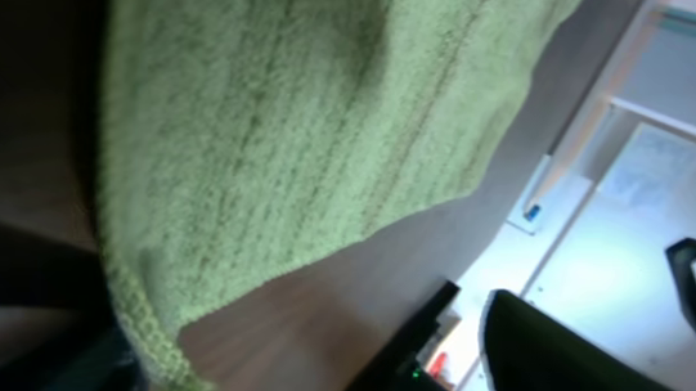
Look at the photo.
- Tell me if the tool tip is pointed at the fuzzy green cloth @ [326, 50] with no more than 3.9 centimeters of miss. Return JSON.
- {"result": false}
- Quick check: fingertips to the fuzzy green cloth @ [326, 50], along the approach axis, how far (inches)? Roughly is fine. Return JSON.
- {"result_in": 1}
